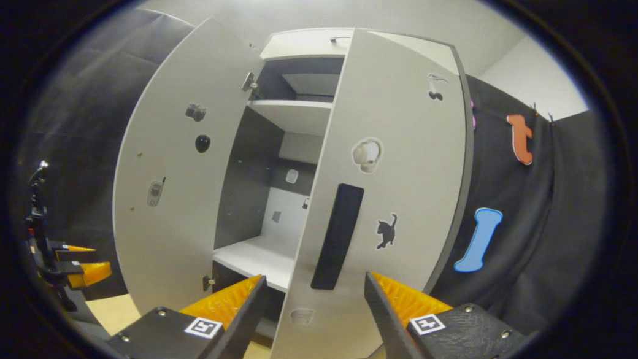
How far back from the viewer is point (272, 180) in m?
0.697

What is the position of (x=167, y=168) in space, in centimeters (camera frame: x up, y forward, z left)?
(2.8, 26.4, 25.9)

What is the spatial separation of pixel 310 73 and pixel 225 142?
13.01 inches

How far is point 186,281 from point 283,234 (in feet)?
1.347

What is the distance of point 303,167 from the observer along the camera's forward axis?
68.5 centimetres

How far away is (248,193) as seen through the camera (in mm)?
570

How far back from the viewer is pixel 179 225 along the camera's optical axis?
1.016ft

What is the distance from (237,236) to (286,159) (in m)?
0.345

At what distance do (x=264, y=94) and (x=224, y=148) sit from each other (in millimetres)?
217

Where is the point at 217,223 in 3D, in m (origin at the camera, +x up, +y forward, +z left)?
(-0.123, 0.445, 0.261)

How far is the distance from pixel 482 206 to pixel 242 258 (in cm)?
85.2

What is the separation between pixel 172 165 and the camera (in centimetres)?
27.5

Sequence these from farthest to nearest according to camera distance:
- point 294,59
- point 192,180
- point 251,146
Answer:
point 251,146, point 294,59, point 192,180

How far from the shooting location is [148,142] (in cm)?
21.5

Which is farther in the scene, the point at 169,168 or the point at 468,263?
the point at 468,263

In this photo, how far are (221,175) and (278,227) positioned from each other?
36.1cm

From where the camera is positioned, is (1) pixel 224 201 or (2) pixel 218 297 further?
(1) pixel 224 201

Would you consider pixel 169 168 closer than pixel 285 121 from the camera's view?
Yes

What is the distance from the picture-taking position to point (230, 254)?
1.524 ft

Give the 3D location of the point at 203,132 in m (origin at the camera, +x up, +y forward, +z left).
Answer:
(0.110, 0.332, 0.225)

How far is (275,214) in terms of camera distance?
0.699 meters

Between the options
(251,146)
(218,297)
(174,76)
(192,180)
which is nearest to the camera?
(218,297)

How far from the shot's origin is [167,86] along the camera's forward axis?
0.211 meters
